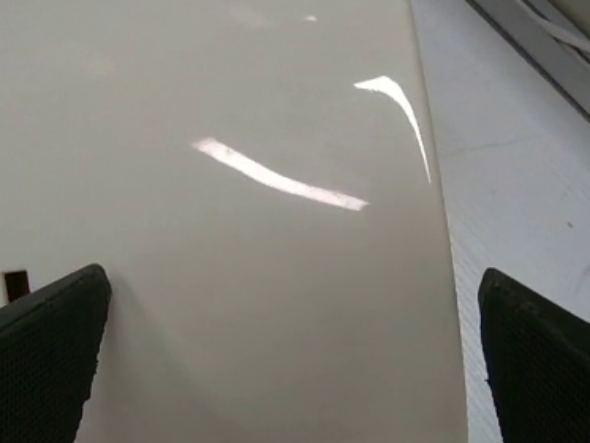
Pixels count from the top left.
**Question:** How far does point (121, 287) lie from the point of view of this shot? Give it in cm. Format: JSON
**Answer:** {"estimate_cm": 15.1}

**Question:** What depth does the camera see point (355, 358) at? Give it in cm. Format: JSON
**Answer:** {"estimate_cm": 14.6}

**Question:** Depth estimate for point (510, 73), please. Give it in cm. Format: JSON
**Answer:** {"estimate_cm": 41.8}

